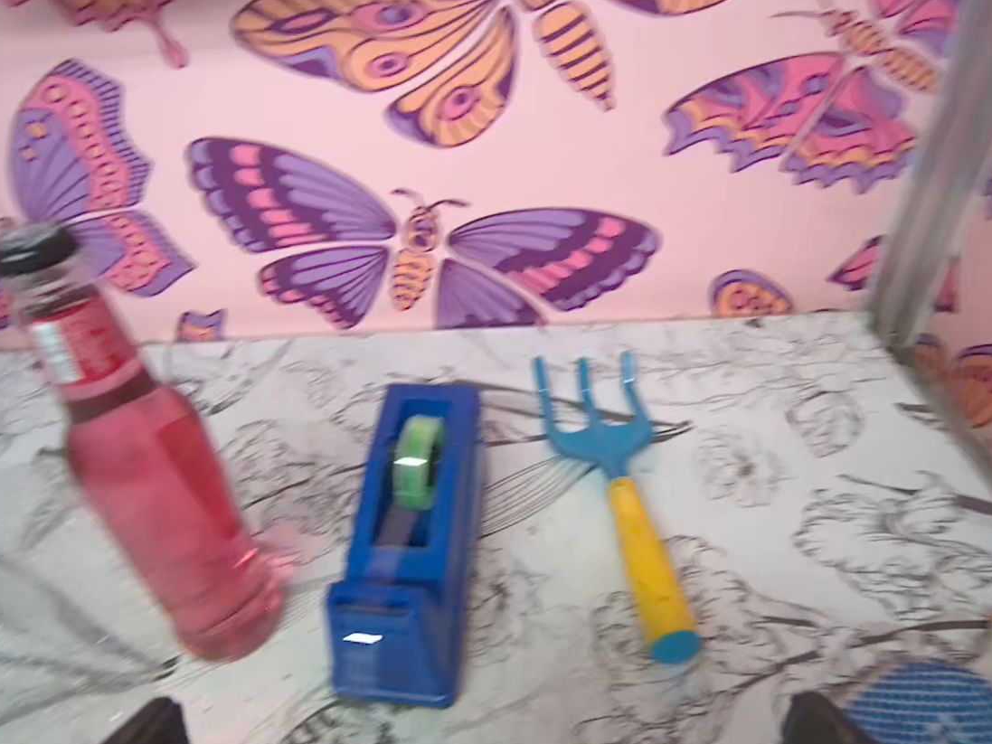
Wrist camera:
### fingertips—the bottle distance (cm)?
19.7 cm.

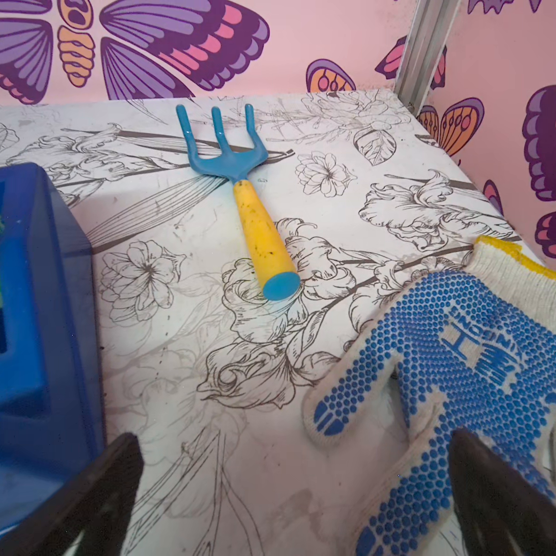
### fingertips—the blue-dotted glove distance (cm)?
14.9 cm.

